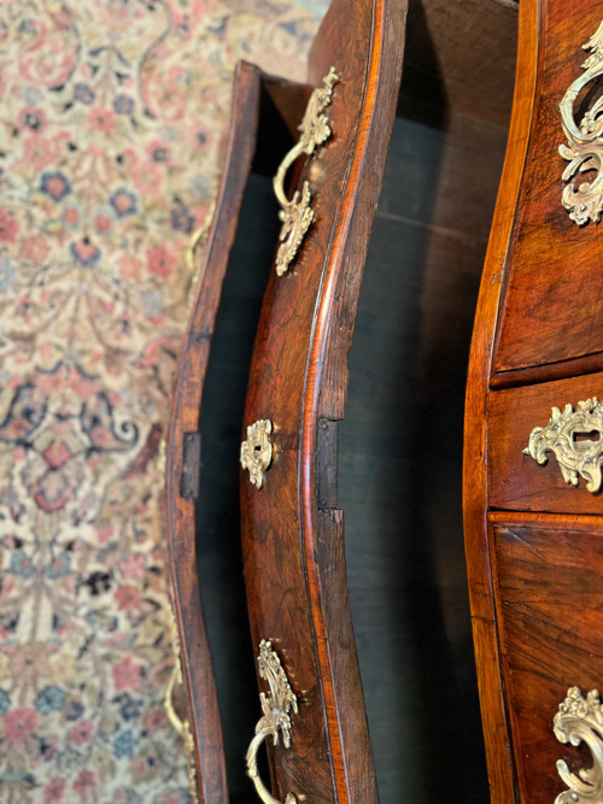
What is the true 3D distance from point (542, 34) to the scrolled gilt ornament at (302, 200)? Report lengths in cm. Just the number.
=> 21
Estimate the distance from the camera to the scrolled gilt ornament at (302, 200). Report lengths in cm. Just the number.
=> 79
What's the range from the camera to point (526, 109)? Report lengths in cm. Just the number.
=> 71
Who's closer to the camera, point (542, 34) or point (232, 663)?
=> point (542, 34)
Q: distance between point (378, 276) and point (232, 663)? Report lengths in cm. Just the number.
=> 39
